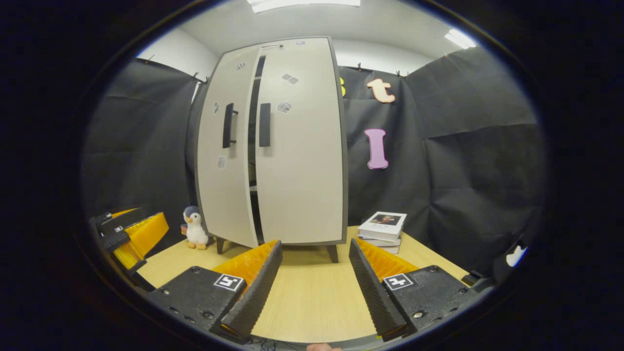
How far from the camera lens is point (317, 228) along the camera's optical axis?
446 mm

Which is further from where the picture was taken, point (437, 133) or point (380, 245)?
point (437, 133)

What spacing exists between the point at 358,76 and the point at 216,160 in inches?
48.90

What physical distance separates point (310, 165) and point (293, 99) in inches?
8.97

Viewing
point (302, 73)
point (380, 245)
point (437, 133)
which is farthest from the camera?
point (437, 133)

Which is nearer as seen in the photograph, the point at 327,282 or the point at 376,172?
the point at 327,282

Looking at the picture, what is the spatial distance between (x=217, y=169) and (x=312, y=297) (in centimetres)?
48.3

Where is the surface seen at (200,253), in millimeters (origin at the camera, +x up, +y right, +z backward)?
(-354, -476, -463)

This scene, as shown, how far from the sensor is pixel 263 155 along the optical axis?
40.6cm

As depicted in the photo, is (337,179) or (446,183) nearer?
(337,179)

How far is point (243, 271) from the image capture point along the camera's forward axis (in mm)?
85

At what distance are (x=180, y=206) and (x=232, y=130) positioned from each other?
35.82 inches

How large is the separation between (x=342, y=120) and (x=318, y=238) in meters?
0.410

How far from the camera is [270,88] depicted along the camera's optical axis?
38.6 centimetres

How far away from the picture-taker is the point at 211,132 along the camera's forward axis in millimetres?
398

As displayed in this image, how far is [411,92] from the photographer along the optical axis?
0.894 m

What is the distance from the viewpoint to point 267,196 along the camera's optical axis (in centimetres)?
42.1

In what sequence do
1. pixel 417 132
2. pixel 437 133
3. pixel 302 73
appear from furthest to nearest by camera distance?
pixel 417 132 → pixel 437 133 → pixel 302 73

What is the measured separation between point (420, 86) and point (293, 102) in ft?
3.746

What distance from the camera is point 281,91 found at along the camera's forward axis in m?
0.391

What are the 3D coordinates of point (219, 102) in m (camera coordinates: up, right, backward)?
(0.283, -0.299, -0.377)

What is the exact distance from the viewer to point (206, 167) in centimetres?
42.1

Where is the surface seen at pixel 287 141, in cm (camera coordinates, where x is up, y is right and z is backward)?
(11.9, -6.9, -41.1)
